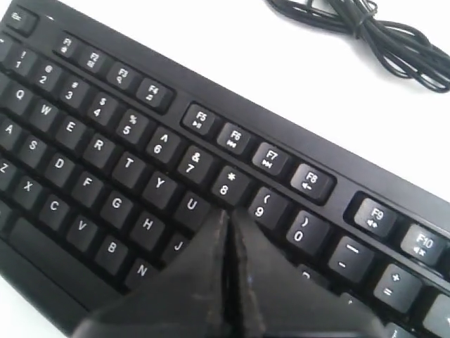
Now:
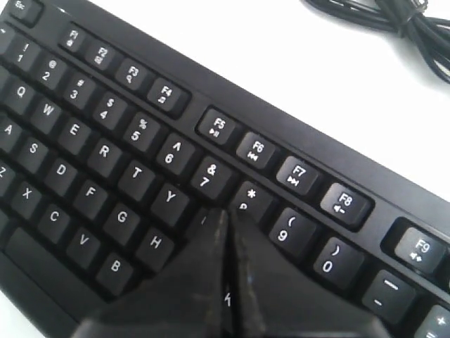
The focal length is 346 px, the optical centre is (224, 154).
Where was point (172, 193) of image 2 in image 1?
[161, 180]
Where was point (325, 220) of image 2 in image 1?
[295, 197]
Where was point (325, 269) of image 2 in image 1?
[297, 238]
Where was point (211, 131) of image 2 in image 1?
[194, 123]
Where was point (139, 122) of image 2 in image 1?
[129, 118]
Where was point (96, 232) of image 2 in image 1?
[93, 218]
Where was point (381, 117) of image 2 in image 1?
[343, 107]
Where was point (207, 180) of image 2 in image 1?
[192, 167]
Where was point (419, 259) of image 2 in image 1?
[375, 225]
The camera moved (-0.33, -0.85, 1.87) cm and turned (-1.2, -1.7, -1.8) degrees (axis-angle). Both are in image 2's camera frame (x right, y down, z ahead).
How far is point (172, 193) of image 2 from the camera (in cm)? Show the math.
Match in image 1: (161, 180)
Lens distortion: small
Corrected for the turn = (161, 180) rotated by (1.2, 1.7, 1.8) degrees = (171, 171)
Shift in y = 171 - 193 = -22 px
Pixels from centre = 171 - 154 = 17 px
Depth = (focal length · move down - pixels from centre · move ahead) / shift = (346 · (-0.85) - 17 · 1.87) / (-22) = (-294.1 - 31.79) / (-22) = -325.89 / (-22) = 14.8 cm
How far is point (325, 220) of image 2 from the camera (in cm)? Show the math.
Match in image 1: (295, 197)
Lens distortion: small
Corrected for the turn = (295, 197) rotated by (1.2, 1.7, 1.8) degrees = (304, 192)
Shift in y = 192 - 220 = -28 px
Pixels from centre = 192 - 154 = 38 px
Depth = (focal length · move down - pixels from centre · move ahead) / shift = (346 · (-0.85) - 38 · 1.87) / (-28) = (-294.1 - 71.06) / (-28) = -365.16 / (-28) = 13.0 cm
